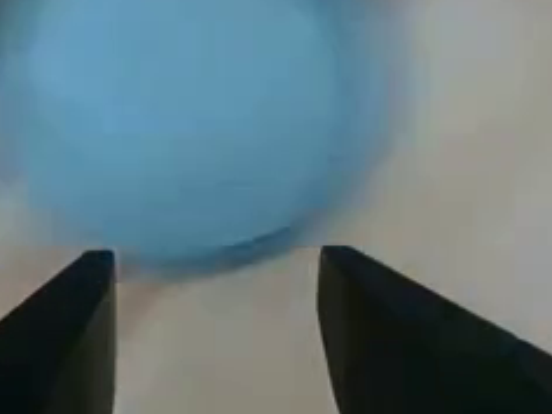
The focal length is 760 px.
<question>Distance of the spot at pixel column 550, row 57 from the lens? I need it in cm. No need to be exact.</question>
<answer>~18 centimeters.</answer>
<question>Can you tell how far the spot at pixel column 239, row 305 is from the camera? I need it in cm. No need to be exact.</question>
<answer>~17 centimeters.</answer>
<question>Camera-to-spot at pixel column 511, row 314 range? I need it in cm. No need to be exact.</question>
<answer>~18 centimeters.</answer>
